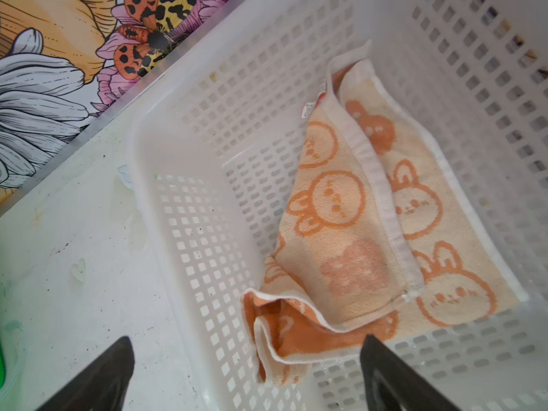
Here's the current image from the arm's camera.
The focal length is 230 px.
Euclidean distance to the orange towel located at (x=350, y=249) from fingertips = 13.8 centimeters
